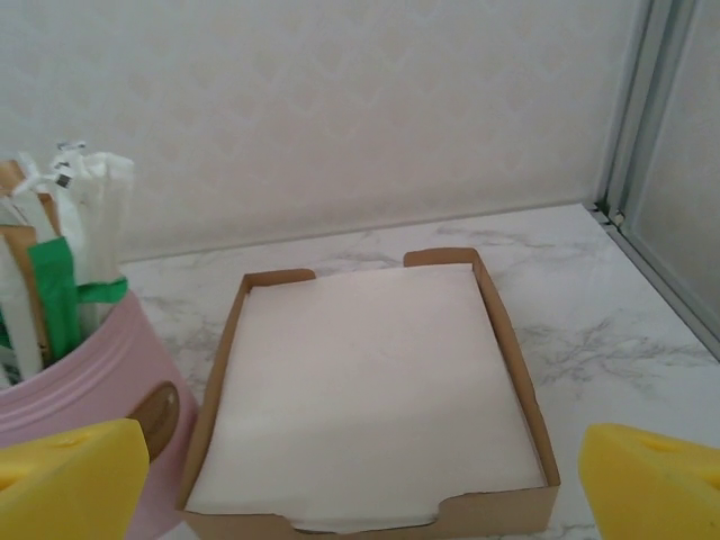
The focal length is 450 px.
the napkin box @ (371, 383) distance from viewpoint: 30.1 cm.
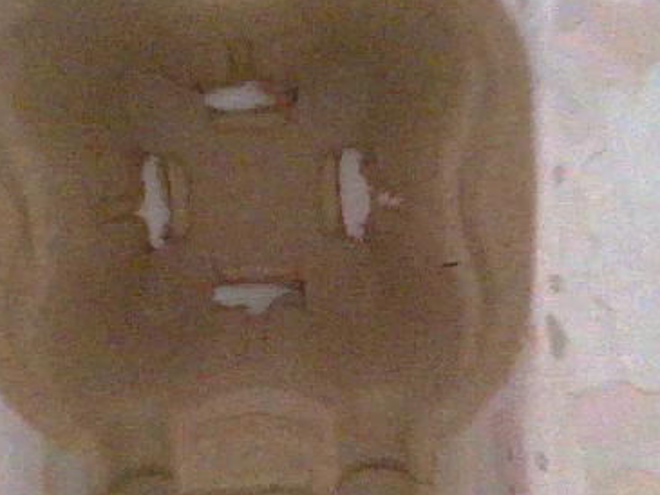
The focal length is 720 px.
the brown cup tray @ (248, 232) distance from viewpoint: 17.4 cm.
